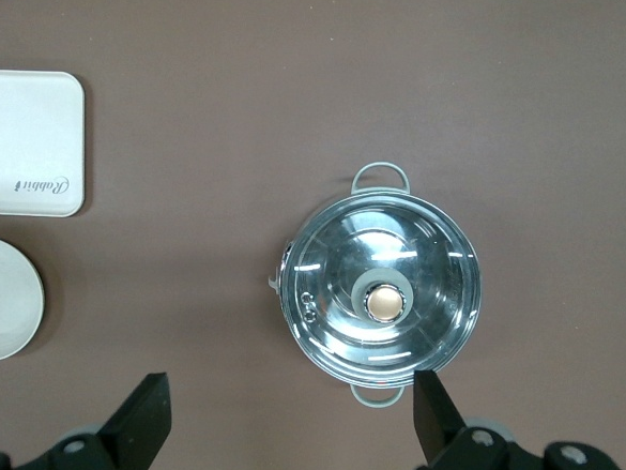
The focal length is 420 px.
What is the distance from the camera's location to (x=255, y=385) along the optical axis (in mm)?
660

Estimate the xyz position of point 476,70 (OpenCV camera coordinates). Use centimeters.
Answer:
(24.0, -24.1, 59.5)

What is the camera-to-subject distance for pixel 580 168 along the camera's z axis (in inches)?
23.55

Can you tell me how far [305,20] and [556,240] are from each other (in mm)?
497

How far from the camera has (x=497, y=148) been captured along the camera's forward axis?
0.603 m

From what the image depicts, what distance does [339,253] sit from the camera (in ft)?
1.946

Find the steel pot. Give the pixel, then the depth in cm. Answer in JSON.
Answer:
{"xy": [382, 290], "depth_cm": 45.5}

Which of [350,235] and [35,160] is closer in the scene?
[350,235]

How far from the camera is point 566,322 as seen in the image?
2.034 ft

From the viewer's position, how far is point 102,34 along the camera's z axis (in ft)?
2.052

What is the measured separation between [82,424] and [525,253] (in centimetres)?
75.5

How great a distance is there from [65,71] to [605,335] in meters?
0.918

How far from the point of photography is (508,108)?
597 mm

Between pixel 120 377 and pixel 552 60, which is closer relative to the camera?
pixel 552 60

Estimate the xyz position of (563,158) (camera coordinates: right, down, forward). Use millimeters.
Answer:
(369, -112, 599)

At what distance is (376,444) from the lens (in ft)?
2.153

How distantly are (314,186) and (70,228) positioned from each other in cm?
39.2

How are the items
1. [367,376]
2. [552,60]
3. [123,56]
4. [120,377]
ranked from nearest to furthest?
1. [367,376]
2. [552,60]
3. [123,56]
4. [120,377]
